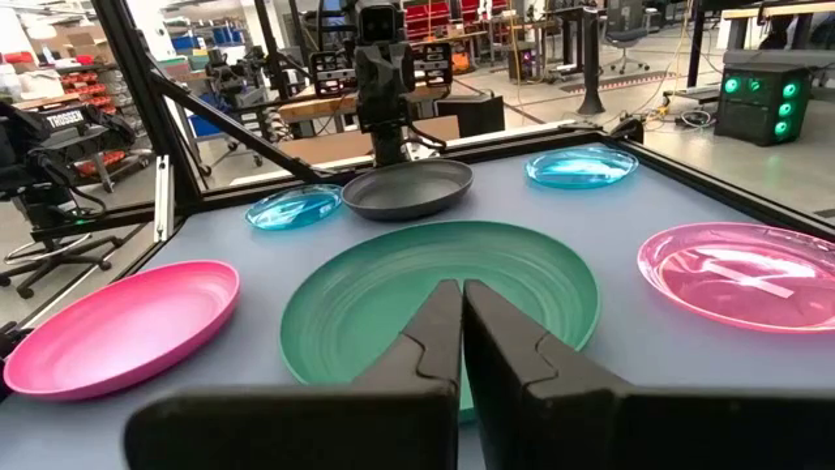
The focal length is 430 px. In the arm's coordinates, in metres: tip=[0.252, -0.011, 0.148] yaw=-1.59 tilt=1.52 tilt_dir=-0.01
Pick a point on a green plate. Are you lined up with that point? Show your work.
Green plate: pixel (358, 299)
Going straight down, the gripper lands: below the picture
Error right in the picture ~ -0.088 m
Error up in the picture ~ 0.249 m
Picture right, in the arm's axes = (cos(yaw), sin(yaw)) = (cos(-1.59), sin(-1.59)) = (-0.019, -1.000)
Picture up, in the arm's axes = (-sin(yaw), cos(yaw)) = (1.000, -0.019)
Move = error right * picture right + error up * picture up = -0.088 * (-0.019, -1.000) + 0.249 * (1.000, -0.019) = (0.251, 0.083) m
Target = tip + move = (0.252, -0.011) + (0.251, 0.083) = (0.503, 0.072) m
Length of the move = sqrt(0.251**2 + 0.083**2) = 0.264 m
Lined up (within 0.02 m)? 0.264 >= 0.02, so no
